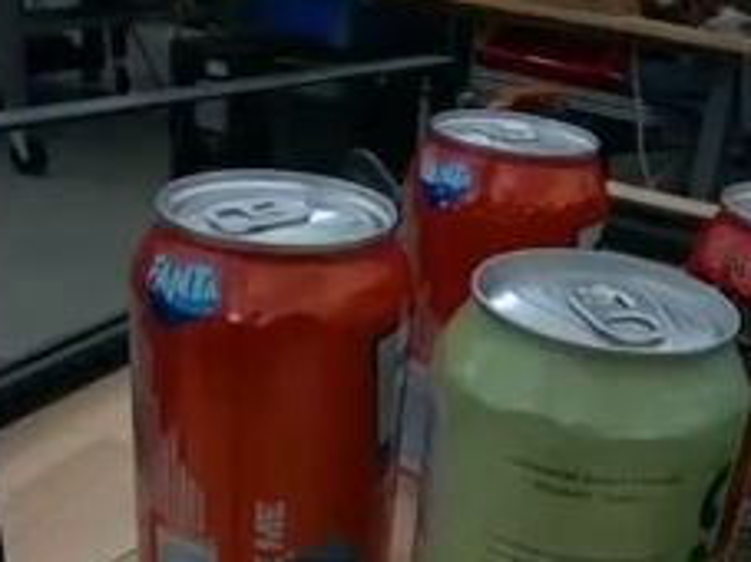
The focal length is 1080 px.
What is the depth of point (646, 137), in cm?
332.3
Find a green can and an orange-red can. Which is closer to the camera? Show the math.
Green can: at (593, 395), depth ~ 19.7 cm
Orange-red can: at (269, 262), depth ~ 22.6 cm
Depths: 19.7 < 22.6
Answer: green can
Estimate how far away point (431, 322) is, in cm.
34.4
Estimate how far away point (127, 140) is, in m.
3.75
